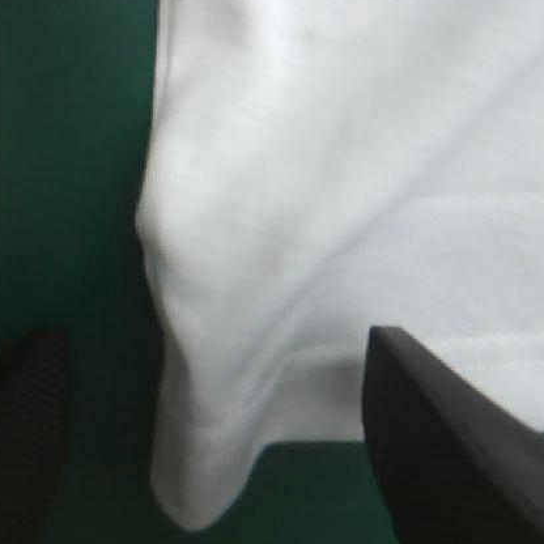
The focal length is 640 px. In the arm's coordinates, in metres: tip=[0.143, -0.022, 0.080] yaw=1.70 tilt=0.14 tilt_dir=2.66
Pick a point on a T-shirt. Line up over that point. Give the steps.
T-shirt: at (396, 128)
Going straight down, the gripper lands at: (224, 371)
Offset right in the picture ≈ 0.033 m
Offset up in the picture ≈ 0.043 m
Picture right, in the arm's axes = (cos(yaw), sin(yaw)) = (cos(1.70), sin(1.70)) = (-0.129, 0.992)
Picture up, in the arm's axes = (-sin(yaw), cos(yaw)) = (-0.992, -0.129)
Move = offset right * picture right + offset up * picture up = 0.033 * (-0.129, 0.992) + 0.043 * (-0.992, -0.129) = (-0.047, 0.027) m
New position = tip + move = (0.143, -0.022) + (-0.047, 0.027) = (0.096, 0.005) m
Distance to move = sqrt((-0.047)^2 + 0.027^2) = 0.054 m
Lined up already (within 0.02 m)? 0.054 >= 0.02, so no
